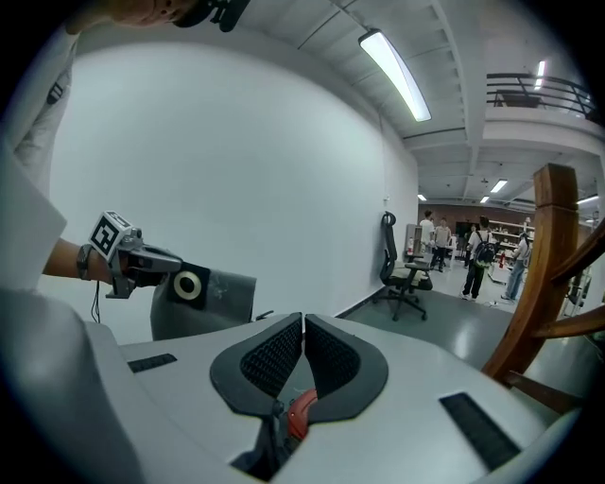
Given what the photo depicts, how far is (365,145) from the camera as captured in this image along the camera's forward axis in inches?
48.16

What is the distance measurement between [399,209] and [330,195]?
1.53 m

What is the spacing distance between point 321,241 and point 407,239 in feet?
6.79

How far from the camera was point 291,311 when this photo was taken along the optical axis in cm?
97.0

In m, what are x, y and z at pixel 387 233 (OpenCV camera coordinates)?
(0.917, -0.106, 1.476)

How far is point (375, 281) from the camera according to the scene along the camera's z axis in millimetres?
1706

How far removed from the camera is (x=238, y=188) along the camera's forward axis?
65.4cm

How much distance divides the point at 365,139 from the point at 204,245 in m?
1.66

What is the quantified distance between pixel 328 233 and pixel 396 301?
1.46 m

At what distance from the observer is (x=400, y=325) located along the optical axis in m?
1.18

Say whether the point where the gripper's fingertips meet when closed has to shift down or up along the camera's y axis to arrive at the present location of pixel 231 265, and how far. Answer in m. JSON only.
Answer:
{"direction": "down", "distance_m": 0.065}

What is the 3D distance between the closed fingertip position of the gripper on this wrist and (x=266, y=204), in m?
0.73

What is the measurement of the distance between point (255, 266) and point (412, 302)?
1711 mm

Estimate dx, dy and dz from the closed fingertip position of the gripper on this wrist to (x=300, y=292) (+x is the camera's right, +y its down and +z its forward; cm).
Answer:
(-3.3, 30.7, 88.2)

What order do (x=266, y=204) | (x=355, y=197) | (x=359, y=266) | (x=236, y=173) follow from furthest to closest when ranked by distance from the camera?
(x=359, y=266)
(x=355, y=197)
(x=266, y=204)
(x=236, y=173)

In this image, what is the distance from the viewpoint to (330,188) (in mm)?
1017

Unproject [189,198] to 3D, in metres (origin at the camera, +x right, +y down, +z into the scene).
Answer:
(-0.527, -0.202, 0.526)

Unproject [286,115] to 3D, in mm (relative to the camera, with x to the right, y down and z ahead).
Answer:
(-119, -804, 724)

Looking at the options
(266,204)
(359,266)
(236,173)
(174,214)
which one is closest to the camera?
(174,214)

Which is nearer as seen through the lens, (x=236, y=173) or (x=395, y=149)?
(x=236, y=173)

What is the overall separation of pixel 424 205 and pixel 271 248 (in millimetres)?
6403

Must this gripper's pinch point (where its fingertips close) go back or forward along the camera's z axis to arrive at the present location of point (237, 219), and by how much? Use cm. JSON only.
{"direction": "forward", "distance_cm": 57.1}

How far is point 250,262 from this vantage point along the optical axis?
0.75 metres

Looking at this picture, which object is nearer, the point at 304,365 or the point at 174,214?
the point at 174,214

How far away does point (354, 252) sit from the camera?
4.288ft

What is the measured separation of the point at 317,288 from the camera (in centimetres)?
108.4

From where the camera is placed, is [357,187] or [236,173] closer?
[236,173]
